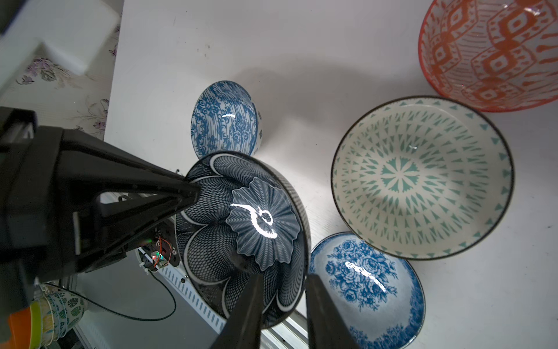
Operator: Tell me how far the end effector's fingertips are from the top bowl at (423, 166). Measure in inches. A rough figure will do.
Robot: 7in
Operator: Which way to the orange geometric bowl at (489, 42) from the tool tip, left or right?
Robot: Right
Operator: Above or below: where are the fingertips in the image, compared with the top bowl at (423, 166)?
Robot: Below
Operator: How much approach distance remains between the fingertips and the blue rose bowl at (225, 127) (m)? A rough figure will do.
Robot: 0.25m
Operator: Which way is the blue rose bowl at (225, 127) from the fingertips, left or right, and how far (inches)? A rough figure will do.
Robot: Left: 4in
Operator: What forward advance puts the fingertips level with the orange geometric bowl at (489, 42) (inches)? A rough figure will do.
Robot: 6in
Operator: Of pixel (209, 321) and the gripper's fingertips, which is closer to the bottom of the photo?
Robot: Pixel (209, 321)
